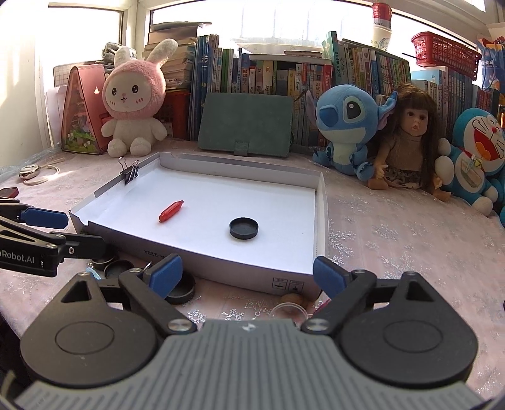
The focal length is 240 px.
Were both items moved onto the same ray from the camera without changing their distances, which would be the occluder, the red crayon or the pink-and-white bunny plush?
The red crayon
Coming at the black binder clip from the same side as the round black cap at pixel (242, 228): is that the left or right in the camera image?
Right
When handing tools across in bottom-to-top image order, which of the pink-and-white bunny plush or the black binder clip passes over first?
The black binder clip
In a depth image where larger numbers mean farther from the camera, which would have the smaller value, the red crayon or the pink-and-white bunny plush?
The red crayon
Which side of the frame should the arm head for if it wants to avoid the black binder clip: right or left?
Right
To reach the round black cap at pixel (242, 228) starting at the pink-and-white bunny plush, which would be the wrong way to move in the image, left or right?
Left
